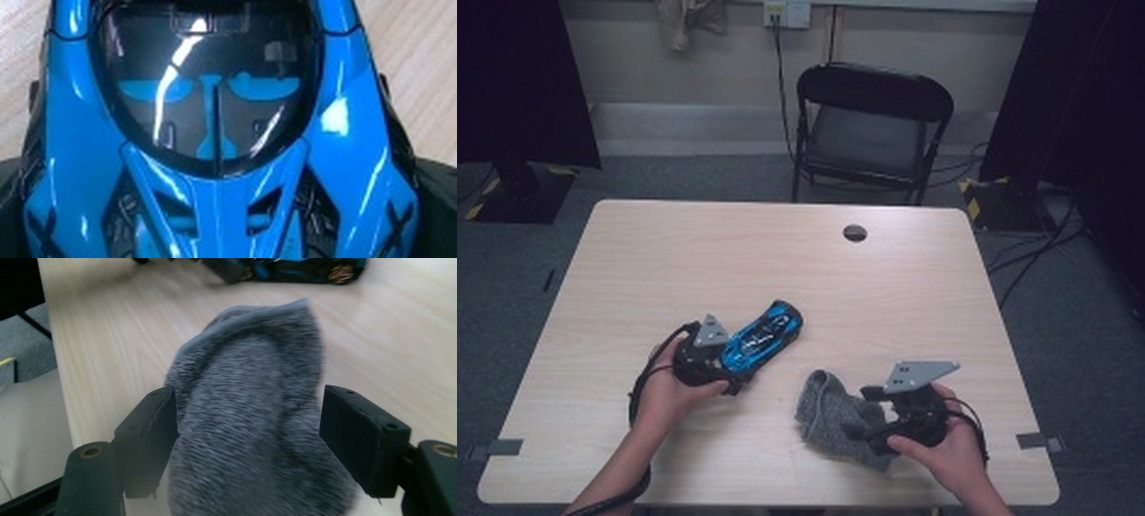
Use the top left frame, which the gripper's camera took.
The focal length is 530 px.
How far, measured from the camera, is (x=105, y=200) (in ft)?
0.251

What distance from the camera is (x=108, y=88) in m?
0.084

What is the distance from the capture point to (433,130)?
130 millimetres

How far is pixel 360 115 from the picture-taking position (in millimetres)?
88

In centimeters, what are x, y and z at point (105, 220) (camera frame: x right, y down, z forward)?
(-1.8, 1.3, 7.6)

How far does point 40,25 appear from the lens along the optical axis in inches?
5.31

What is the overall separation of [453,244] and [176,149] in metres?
0.042

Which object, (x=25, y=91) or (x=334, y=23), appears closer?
(x=334, y=23)

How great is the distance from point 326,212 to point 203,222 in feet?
0.062

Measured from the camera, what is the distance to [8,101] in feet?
0.397

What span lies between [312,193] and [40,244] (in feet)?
0.136

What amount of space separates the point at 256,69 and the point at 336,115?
0.015 metres

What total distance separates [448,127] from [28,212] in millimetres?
99

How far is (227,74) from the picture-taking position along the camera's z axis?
0.281 feet

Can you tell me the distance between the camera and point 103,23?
8.8 centimetres

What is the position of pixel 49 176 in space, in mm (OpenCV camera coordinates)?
(-27, 7, 77)

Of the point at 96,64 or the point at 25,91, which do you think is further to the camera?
the point at 25,91

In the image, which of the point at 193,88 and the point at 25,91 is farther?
the point at 25,91

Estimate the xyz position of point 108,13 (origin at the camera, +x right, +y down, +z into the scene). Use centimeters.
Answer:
(-2.0, -1.9, 8.8)

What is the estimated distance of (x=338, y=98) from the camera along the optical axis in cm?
8.9

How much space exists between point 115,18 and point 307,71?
3.3 cm
